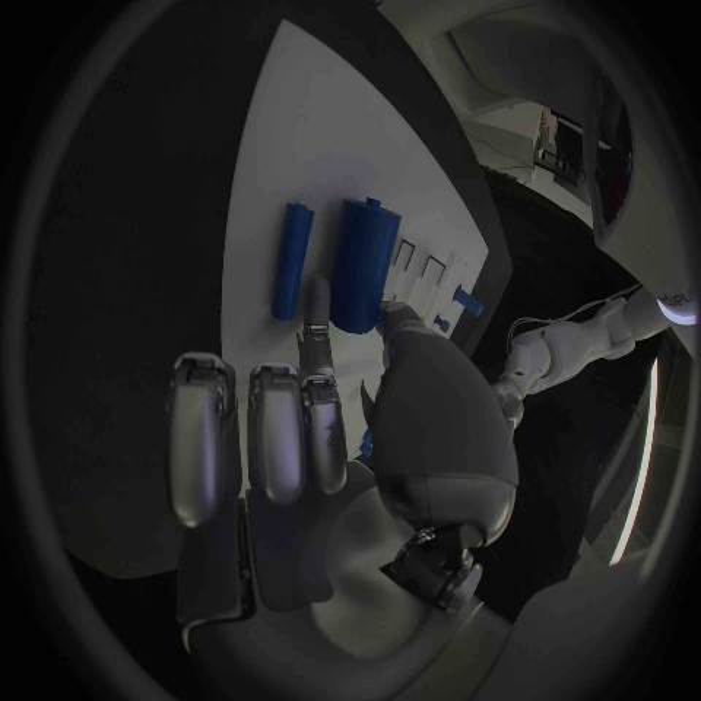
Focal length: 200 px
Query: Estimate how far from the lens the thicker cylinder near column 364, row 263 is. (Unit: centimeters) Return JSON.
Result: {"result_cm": 10.5}
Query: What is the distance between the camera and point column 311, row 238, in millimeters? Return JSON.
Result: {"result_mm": 109}
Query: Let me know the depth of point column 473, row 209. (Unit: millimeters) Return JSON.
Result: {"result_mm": 199}
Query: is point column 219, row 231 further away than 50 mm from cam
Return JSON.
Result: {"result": true}
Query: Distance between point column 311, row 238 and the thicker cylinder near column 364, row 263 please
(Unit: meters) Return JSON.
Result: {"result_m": 0.034}
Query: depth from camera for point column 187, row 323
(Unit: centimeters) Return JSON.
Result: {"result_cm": 9.1}
